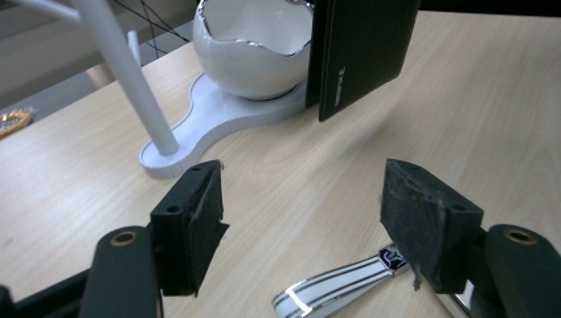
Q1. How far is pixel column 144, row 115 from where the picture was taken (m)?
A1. The camera is 0.246 meters from pixel column 144, row 115.

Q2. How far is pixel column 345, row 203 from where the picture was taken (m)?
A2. The camera is 0.216 meters from pixel column 345, row 203.

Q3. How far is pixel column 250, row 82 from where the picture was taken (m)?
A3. The camera is 0.280 meters from pixel column 250, row 82.

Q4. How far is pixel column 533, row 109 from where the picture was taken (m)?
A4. The camera is 0.268 meters from pixel column 533, row 109.

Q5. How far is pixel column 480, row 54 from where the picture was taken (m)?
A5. The camera is 0.361 meters from pixel column 480, row 54.

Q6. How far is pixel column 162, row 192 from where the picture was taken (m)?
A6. The camera is 0.254 meters from pixel column 162, row 192.

